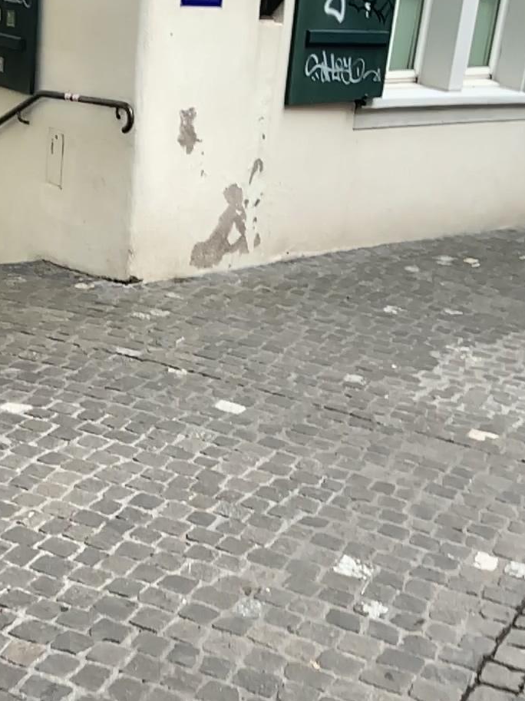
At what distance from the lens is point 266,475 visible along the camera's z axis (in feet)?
13.1

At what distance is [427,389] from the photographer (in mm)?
5021

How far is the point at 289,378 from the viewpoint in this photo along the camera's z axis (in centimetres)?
492

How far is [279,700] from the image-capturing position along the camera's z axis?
2.76 m

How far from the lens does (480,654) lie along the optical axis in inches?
122

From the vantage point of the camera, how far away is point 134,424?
425 cm

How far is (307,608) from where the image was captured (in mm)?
3217

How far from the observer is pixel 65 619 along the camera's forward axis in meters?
2.98
